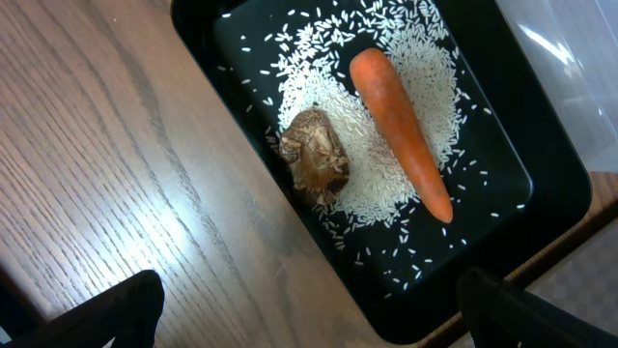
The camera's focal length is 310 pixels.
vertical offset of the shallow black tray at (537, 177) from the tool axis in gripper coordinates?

0.042 m down.

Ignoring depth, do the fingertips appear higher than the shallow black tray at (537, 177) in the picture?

No.

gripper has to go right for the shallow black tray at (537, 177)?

Yes.

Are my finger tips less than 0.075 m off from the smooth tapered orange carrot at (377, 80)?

No.

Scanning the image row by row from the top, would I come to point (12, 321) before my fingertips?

No.

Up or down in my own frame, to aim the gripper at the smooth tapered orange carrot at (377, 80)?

Up.

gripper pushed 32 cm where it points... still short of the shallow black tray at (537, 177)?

No.

